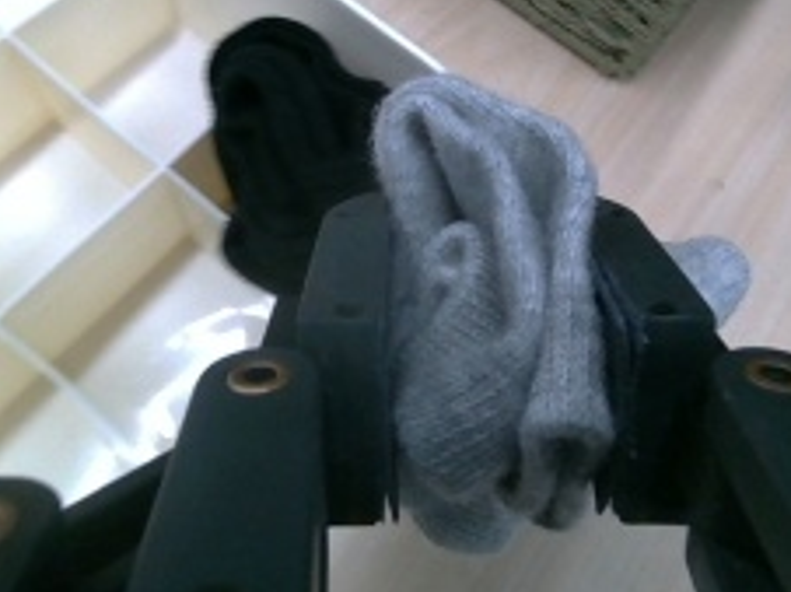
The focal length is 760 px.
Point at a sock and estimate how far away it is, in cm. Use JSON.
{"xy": [292, 106], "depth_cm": 17.3}
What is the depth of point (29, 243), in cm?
24.0
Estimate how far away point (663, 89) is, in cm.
29.8
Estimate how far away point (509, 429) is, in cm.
7.9
